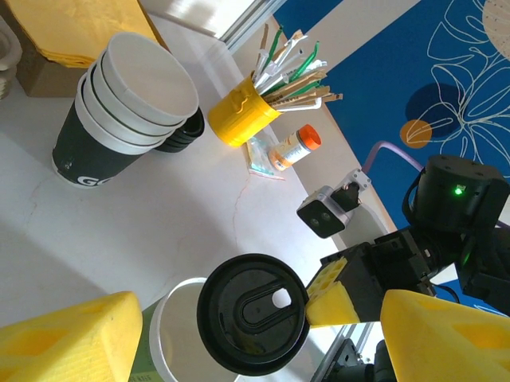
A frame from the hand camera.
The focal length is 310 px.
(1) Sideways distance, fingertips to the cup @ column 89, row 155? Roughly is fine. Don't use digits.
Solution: Left: sixteen centimetres
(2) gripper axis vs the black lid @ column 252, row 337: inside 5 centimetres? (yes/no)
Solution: No
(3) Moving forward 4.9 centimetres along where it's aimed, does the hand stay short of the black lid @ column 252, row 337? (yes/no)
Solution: Yes
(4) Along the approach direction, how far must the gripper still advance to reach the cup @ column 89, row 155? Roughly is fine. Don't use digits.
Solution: Twenty centimetres
